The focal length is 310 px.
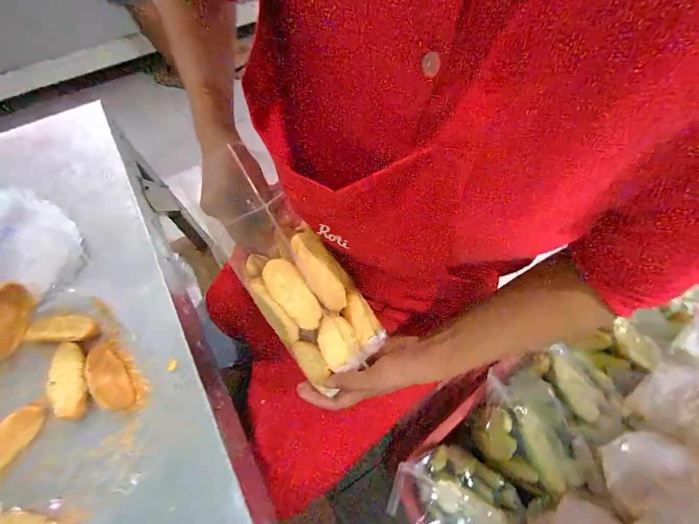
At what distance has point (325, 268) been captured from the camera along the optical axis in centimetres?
32.5

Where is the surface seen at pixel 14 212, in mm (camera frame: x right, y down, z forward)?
(-519, -76, 475)

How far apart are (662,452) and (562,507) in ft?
0.414

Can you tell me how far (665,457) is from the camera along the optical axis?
13.19 inches

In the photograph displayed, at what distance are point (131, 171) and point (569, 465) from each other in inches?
31.88

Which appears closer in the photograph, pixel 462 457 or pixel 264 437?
pixel 462 457

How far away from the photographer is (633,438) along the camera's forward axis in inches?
14.76

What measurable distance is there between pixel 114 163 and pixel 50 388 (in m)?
0.418

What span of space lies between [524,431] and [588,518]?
9.7cm

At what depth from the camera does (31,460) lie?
0.338 m

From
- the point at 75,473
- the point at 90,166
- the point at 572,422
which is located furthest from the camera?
the point at 90,166

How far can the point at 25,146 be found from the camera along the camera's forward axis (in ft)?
2.140

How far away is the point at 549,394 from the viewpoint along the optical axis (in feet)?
1.469

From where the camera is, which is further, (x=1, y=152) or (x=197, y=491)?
(x=1, y=152)

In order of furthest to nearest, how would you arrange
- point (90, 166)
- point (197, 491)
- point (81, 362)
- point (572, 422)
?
point (90, 166), point (197, 491), point (572, 422), point (81, 362)

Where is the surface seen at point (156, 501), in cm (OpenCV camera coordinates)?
(-29.2, 36.2, 46.4)

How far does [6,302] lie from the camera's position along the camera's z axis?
387mm

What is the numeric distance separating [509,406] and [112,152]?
2.660 feet

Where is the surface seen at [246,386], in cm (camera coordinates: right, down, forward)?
(-16.5, 19.8, 48.9)

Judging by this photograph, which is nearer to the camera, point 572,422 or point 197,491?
point 572,422

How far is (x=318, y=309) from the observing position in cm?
32.1

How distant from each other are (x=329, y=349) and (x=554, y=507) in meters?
0.325

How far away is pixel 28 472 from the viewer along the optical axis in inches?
13.08
